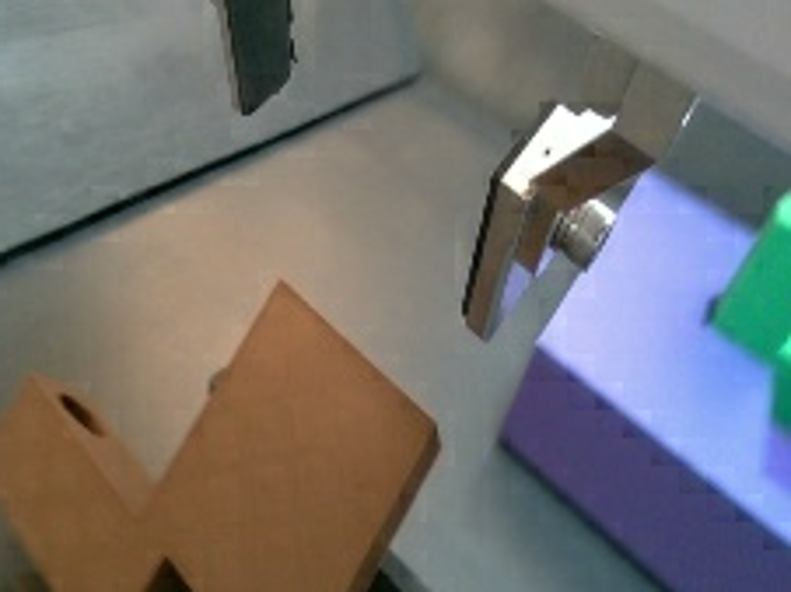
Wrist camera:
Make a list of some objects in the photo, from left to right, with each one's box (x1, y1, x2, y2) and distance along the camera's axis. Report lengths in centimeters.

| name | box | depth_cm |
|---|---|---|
| green block | [714, 193, 791, 364] | 28.1 |
| green block | [774, 336, 791, 431] | 28.1 |

